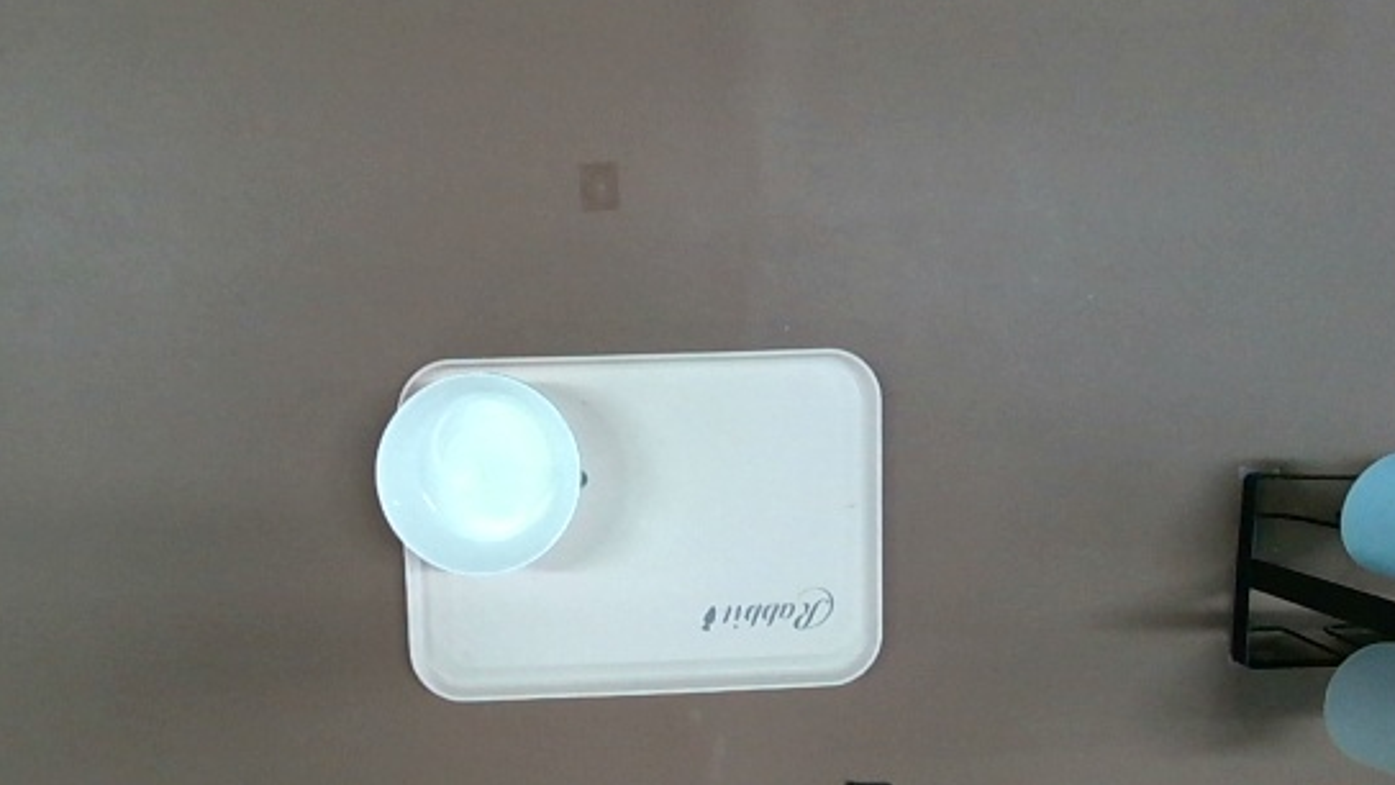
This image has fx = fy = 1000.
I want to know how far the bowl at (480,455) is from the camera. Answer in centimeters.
Looks like 61.7 cm.

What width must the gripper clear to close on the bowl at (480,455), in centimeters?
Best guess: 11.8 cm.

